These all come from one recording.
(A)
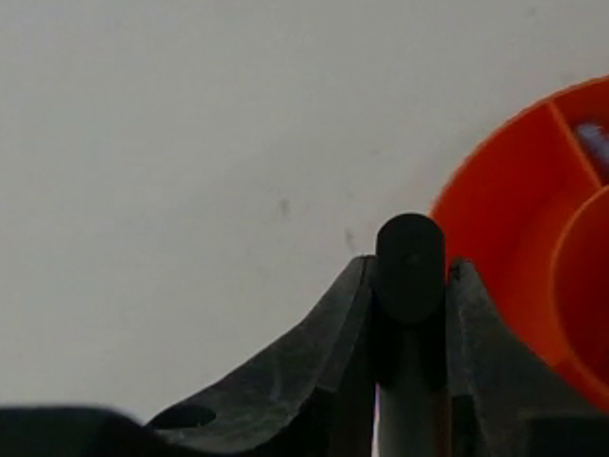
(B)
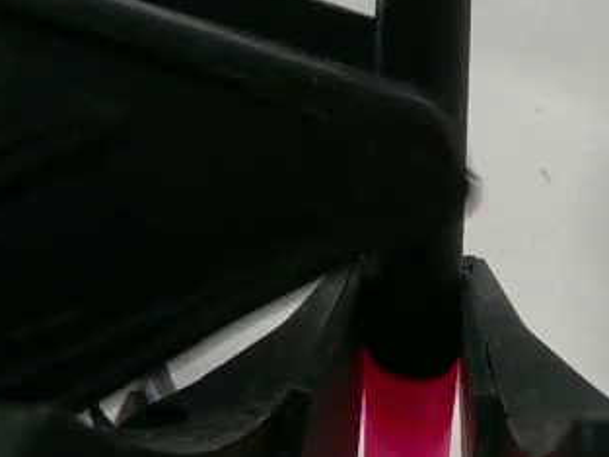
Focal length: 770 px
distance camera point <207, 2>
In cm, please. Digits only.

15.9

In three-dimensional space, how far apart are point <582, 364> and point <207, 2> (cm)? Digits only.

17.6

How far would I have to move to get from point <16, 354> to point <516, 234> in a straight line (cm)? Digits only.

24.2

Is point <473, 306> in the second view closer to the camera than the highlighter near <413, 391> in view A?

yes

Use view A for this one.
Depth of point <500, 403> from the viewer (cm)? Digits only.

7.8

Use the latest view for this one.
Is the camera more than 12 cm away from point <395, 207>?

no

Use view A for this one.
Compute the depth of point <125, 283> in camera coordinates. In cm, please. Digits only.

37.7

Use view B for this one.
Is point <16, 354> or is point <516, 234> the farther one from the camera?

point <516, 234>

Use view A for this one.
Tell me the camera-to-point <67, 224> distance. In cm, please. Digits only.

40.0

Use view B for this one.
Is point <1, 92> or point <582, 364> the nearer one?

point <1, 92>

